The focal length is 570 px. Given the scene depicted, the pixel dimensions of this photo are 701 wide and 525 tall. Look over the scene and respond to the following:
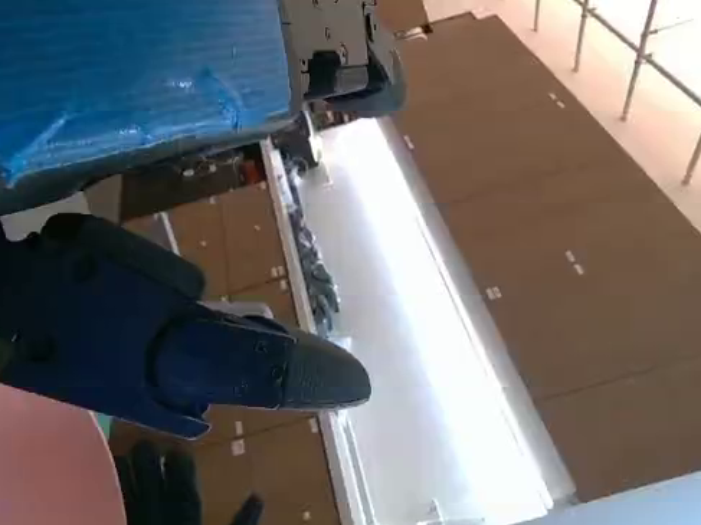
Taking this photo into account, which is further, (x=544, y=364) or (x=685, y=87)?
(x=685, y=87)

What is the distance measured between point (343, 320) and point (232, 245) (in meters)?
0.630

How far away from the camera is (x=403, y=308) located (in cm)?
266.0

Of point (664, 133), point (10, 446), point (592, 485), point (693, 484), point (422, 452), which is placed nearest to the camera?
point (10, 446)

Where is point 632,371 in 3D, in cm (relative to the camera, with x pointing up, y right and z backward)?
(-35.2, 90.5, -188.3)

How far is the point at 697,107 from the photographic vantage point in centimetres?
284.3

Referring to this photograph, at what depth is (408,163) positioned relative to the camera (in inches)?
108.56

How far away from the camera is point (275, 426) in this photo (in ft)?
6.549

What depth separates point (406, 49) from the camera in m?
3.424

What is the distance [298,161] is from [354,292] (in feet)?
3.556

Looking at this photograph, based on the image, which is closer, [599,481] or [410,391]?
[599,481]

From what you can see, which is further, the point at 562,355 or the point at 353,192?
the point at 353,192

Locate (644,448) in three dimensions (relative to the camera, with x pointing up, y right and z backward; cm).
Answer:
(-54.8, 86.3, -173.0)

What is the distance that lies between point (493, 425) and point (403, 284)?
0.806 metres

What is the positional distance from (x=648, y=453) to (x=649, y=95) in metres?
2.150

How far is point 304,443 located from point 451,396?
2.259 ft

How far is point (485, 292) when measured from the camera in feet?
7.229

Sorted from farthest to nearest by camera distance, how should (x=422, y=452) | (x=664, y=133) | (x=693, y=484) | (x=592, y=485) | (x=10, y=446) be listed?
1. (x=664, y=133)
2. (x=422, y=452)
3. (x=592, y=485)
4. (x=693, y=484)
5. (x=10, y=446)

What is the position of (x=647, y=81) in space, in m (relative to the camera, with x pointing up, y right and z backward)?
(0.981, 1.596, -3.129)

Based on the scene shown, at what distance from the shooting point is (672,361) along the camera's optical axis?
1.878 meters

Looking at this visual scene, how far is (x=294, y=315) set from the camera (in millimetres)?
2297

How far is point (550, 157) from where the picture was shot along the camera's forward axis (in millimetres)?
2593

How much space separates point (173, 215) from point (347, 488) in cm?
161.9
